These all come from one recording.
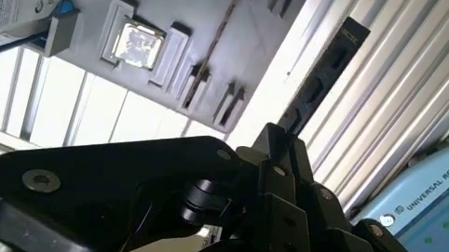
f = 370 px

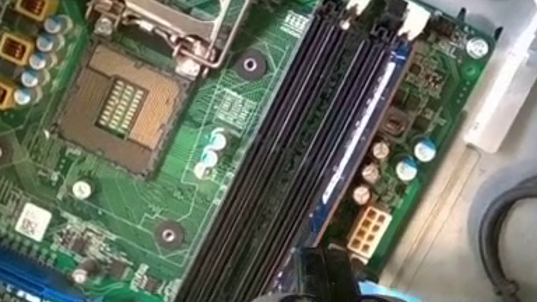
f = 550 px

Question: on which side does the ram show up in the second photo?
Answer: Right.

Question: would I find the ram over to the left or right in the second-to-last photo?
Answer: Right.

